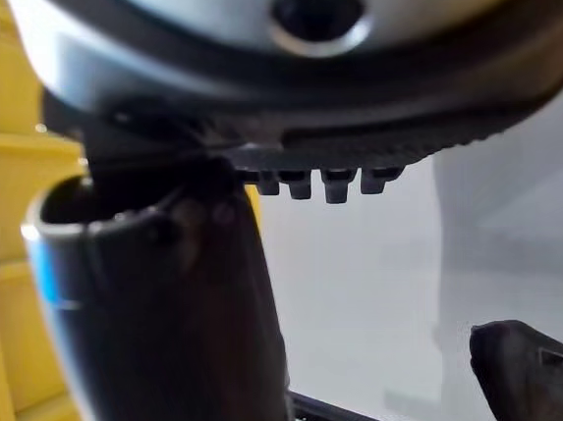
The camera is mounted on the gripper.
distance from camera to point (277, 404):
74 millimeters
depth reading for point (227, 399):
62 millimeters
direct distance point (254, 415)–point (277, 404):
7 millimeters
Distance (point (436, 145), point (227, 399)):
74 millimeters
